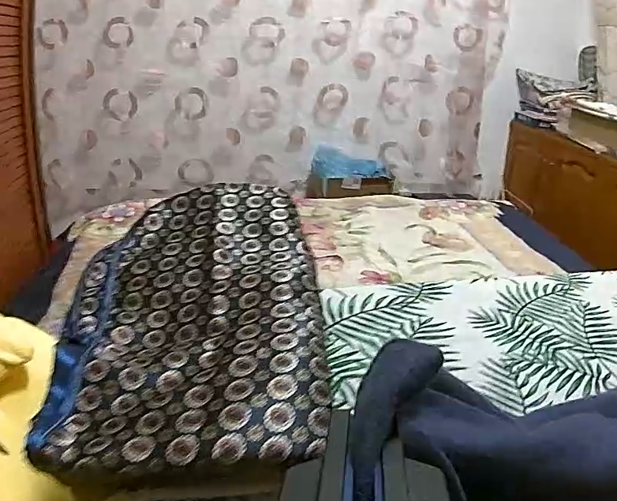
- From the camera, how far is the spot at pixel column 476, row 184 (m)?
= 2.33
- Give the depth of the spot at pixel column 449, row 80 relative to the camera. Give it in m.
= 2.13
- Tell me the distance from the viewpoint to the spot at pixel column 18, row 242. Give it in m.
= 1.01
- depth from camera for the spot at pixel column 525, row 88
Give it in m.
= 2.19
- From the camera, how far is the spot at pixel column 390, row 140 (m)?
= 2.20
- Range to the spot at pixel column 298, row 160 (m)?
= 2.16
- distance from camera to the spot at pixel column 192, row 31 (m)?
= 1.88
- I'd like to know the distance between the spot at pixel column 449, row 80 and the spot at pixel column 476, row 184. Give it in m.
= 0.54
